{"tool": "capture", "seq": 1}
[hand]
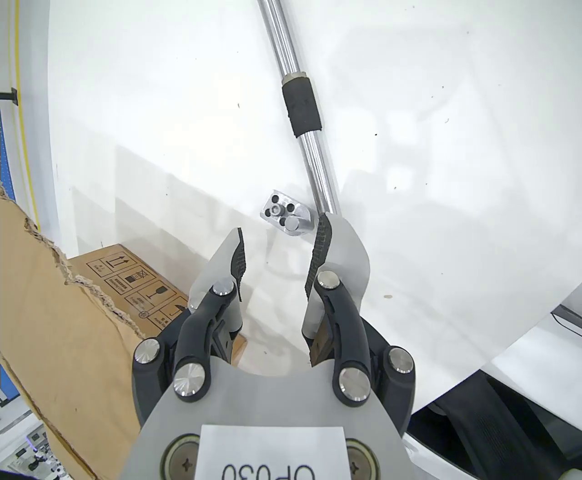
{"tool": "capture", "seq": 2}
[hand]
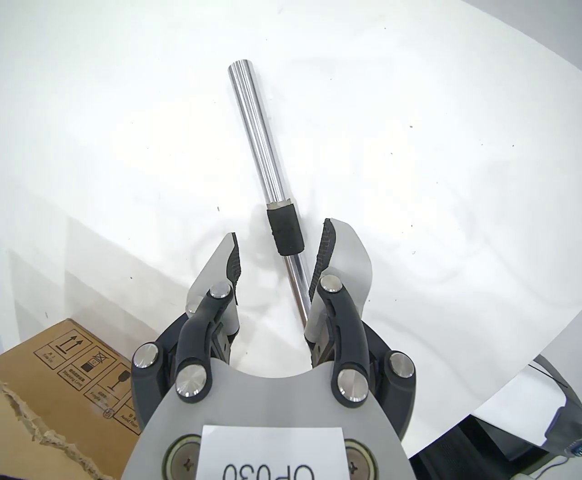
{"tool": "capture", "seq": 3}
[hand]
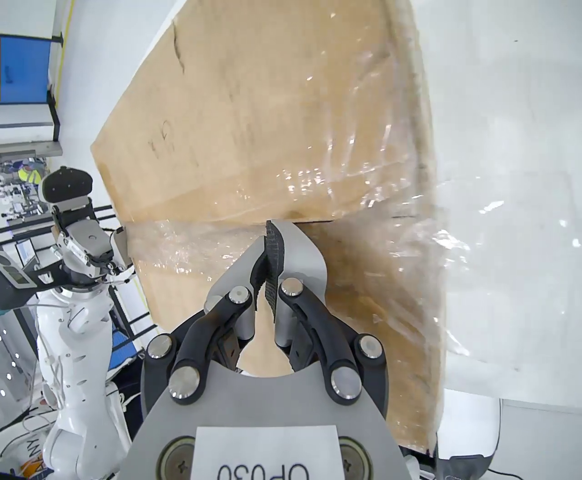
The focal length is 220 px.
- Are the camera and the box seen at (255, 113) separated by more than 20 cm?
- no
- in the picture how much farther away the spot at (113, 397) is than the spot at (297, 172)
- About 32.5 cm further away.
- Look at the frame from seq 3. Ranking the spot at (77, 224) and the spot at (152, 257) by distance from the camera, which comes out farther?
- Looks like the spot at (77, 224).
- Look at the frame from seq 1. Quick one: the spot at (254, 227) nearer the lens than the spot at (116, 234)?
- yes
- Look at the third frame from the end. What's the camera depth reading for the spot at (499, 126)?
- Roughly 10.6 cm.
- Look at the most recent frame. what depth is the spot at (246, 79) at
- 10.1 cm.
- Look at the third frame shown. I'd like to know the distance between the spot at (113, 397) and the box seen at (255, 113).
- Best guess: 61.9 cm.
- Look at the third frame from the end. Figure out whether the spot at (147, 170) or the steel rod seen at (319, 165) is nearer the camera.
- The steel rod seen at (319, 165) is in front.
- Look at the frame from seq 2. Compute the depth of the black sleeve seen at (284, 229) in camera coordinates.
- About 14.0 cm.
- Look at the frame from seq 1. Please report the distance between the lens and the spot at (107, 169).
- I'd estimate 27.5 cm.
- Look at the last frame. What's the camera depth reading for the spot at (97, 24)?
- That's 160.6 cm.
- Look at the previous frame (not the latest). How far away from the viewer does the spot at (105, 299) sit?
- Around 22.8 cm.
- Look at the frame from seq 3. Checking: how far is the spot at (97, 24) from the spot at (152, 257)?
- About 263.0 cm apart.
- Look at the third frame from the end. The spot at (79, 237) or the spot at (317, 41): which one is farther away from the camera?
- The spot at (79, 237) lies farther out.
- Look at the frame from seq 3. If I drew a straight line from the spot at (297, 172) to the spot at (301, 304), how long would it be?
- Roughly 6.1 cm in a straight line.
